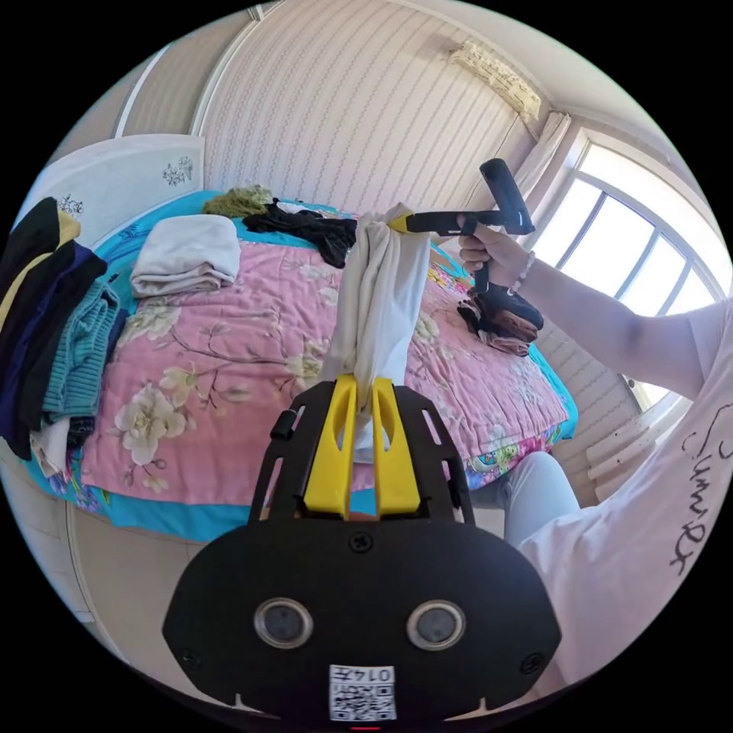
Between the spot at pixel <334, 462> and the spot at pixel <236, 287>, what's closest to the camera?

The spot at pixel <334, 462>.

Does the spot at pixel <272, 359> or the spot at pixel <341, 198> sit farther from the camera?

The spot at pixel <341, 198>.

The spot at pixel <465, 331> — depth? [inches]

Approx. 32.8 inches.

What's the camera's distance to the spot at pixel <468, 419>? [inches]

Approx. 19.6 inches.

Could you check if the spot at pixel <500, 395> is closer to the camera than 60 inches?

Yes.

